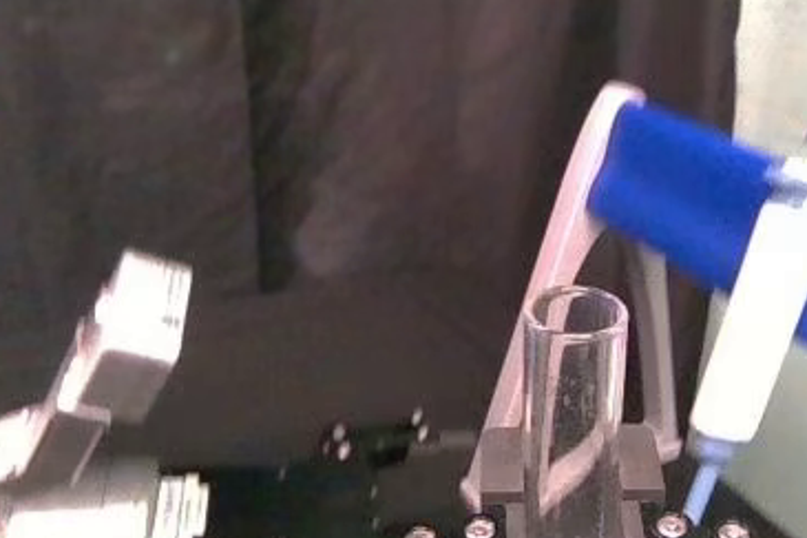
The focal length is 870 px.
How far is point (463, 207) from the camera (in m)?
0.880
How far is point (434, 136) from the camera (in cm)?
83.9
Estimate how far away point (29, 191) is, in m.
0.684
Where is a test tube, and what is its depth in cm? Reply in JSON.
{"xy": [562, 401], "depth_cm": 14.1}
